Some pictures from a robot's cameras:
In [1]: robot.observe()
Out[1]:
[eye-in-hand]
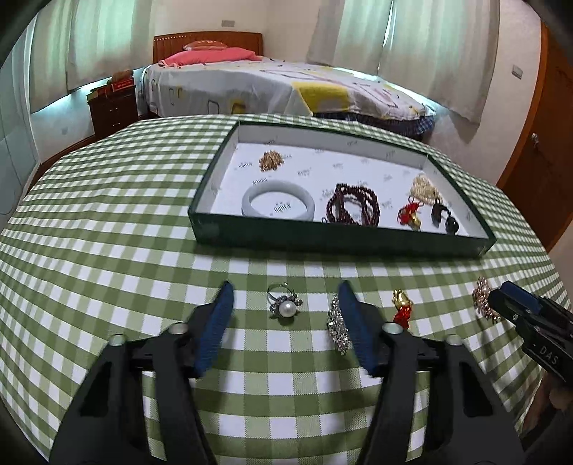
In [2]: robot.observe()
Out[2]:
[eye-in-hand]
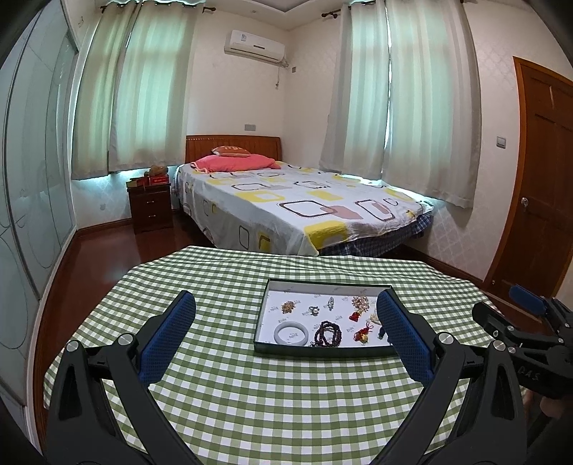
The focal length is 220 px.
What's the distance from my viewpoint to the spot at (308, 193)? Approximately 1.329 m.
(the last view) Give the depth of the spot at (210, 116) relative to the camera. Approximately 2.318 m.
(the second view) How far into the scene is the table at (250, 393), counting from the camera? Approximately 0.282 m.
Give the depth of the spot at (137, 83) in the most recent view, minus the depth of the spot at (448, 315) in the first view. 1.361 m.
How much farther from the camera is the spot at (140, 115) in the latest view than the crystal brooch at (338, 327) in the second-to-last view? 1.585 m.
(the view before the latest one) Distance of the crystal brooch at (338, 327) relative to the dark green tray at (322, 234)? Approximately 0.068 m.
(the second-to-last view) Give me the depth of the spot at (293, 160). Approximately 0.284 m.
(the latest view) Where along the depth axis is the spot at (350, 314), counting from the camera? Approximately 0.478 m.
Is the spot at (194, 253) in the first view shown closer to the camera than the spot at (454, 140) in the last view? Yep.
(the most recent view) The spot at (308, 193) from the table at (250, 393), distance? Approximately 1.172 m.
